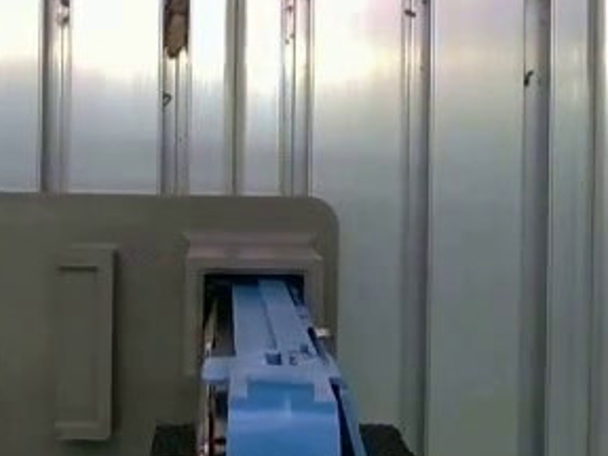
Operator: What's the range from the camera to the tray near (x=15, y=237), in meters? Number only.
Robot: 0.264
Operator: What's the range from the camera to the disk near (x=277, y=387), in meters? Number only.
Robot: 0.140
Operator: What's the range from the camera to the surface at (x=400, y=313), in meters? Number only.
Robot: 0.286
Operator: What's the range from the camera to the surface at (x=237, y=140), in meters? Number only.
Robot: 0.277
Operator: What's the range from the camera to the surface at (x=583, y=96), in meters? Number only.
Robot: 0.285
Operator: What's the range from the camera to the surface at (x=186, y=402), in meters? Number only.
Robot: 0.273
